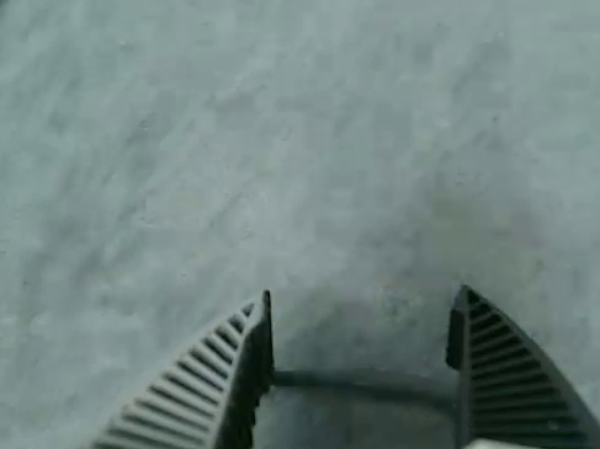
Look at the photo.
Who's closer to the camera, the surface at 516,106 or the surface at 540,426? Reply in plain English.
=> The surface at 540,426 is closest.
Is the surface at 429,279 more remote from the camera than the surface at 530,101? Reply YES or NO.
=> NO
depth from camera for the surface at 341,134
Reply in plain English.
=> Its depth is about 205 millimeters.
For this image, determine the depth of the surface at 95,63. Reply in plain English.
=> Looks like 212 millimeters.
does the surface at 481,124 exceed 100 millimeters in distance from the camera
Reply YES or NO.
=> YES
